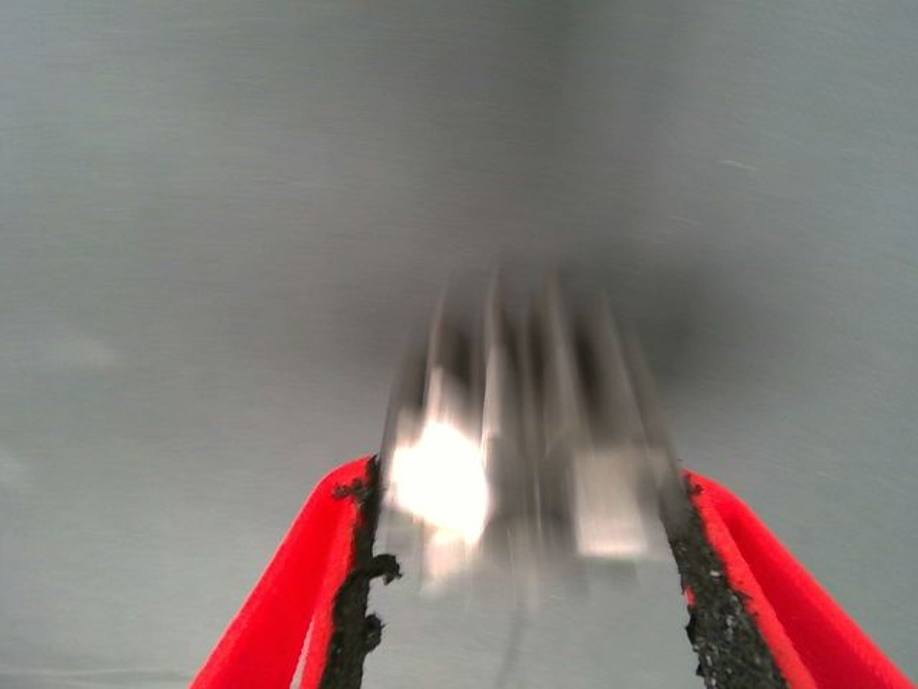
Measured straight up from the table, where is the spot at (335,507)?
about 69 mm

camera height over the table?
about 120 mm

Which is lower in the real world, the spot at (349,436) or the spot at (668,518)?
the spot at (349,436)

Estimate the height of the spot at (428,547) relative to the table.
about 66 mm

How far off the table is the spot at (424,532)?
about 65 mm

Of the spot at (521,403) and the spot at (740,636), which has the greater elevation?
the spot at (740,636)

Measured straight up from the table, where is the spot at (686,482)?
about 61 mm

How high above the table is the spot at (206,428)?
about 0 mm

